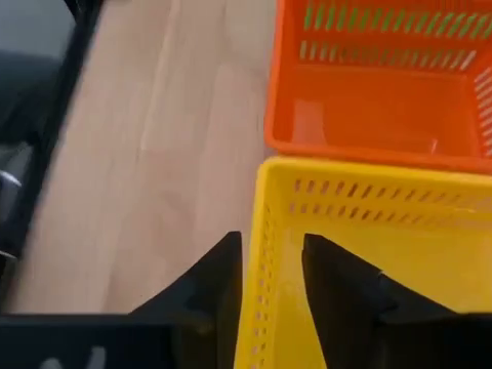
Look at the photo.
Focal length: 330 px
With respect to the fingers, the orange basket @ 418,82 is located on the right.
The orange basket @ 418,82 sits 24.0 centimeters from the camera.
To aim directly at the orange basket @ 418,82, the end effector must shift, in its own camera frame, up.
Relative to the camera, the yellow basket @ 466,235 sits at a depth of 19.8 centimeters.
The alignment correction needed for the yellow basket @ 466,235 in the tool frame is 12.3 centimeters right and 4.2 centimeters down.
